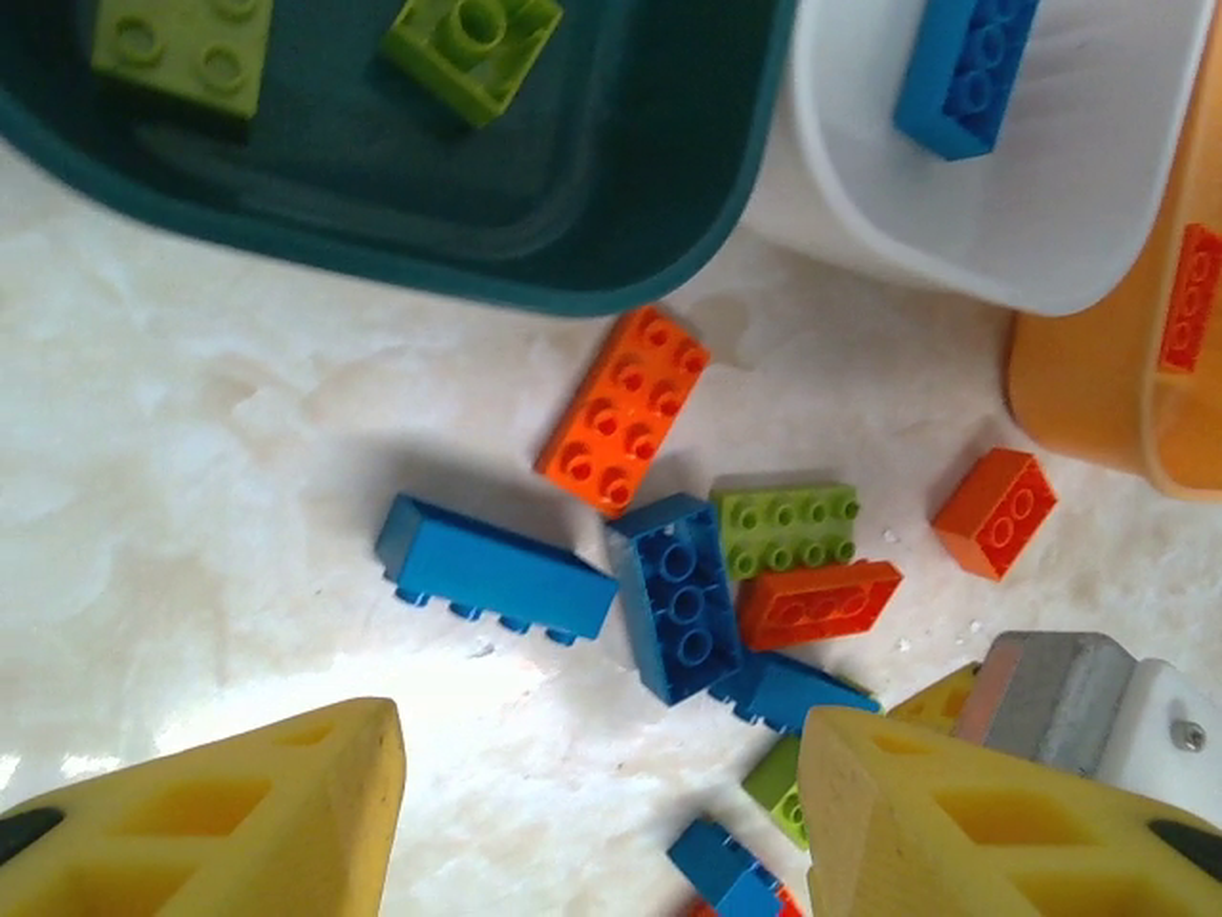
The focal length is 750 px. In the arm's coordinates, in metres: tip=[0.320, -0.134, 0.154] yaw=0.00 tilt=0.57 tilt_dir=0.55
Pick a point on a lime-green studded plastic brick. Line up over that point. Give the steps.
Lime-green studded plastic brick: at (783, 526)
Spot straight below the gripper: (368, 511)
Error right in the picture ≈ 0.143 m
Error up in the picture ≈ -0.017 m
Picture right, in the arm's axes = (cos(yaw), sin(yaw)) = (cos(0.00), sin(0.00)) = (1.000, 0.000)
Picture up, in the arm's axes = (-sin(yaw), cos(yaw)) = (0.000, 1.000)
Move = error right * picture right + error up * picture up = 0.143 * (1.000, 0.000) + (-0.017) * (0.000, 1.000) = (0.143, -0.017) m
New position = tip + move = (0.320, -0.134) + (0.143, -0.017) = (0.463, -0.151) m
Length of the move = sqrt(0.143^2 + (-0.017)^2) = 0.144 m
Lined up before moving (within 0.02 m)? 0.144 >= 0.02, so no
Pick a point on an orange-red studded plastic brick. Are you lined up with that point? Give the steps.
Orange-red studded plastic brick: at (818, 602)
Spot straight below the gripper: (368, 511)
Error right in the picture ≈ 0.158 m
Error up in the picture ≈ -0.048 m
Picture right, in the arm's axes = (cos(yaw), sin(yaw)) = (cos(0.00), sin(0.00)) = (1.000, 0.000)
Picture up, in the arm's axes = (-sin(yaw), cos(yaw)) = (0.000, 1.000)
Move = error right * picture right + error up * picture up = 0.158 * (1.000, 0.000) + (-0.048) * (0.000, 1.000) = (0.158, -0.048) m
New position = tip + move = (0.320, -0.134) + (0.158, -0.048) = (0.478, -0.182) m
Length of the move = sqrt(0.158^2 + (-0.048)^2) = 0.165 m
Lined up (within 0.02 m)? 0.165 >= 0.02, so no
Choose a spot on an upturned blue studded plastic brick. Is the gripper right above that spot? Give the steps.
Upturned blue studded plastic brick: at (678, 593)
Spot straight below the gripper: (368, 511)
Error right in the picture ≈ 0.093 m
Error up in the picture ≈ -0.033 m
Picture right, in the arm's axes = (cos(yaw), sin(yaw)) = (cos(0.00), sin(0.00)) = (1.000, 0.000)
Picture up, in the arm's axes = (-sin(yaw), cos(yaw)) = (0.000, 1.000)
Move = error right * picture right + error up * picture up = 0.093 * (1.000, 0.000) + (-0.033) * (0.000, 1.000) = (0.093, -0.033) m
New position = tip + move = (0.320, -0.134) + (0.093, -0.033) = (0.413, -0.167) m
Length of the move = sqrt(0.093^2 + (-0.033)^2) = 0.099 m
Lined up (within 0.02 m)? 0.099 >= 0.02, so no
